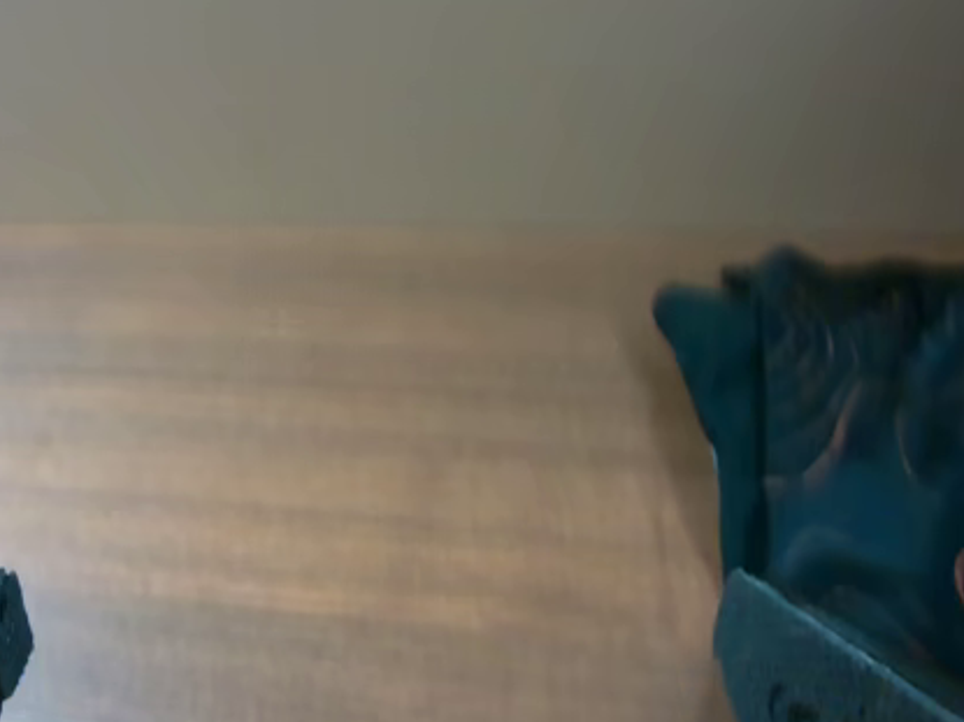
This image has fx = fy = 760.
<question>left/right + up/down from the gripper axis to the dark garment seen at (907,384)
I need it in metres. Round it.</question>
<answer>right: 0.27 metres, down: 0.11 metres</answer>
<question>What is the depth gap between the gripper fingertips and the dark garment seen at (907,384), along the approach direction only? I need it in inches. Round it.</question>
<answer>approx. 10 inches</answer>
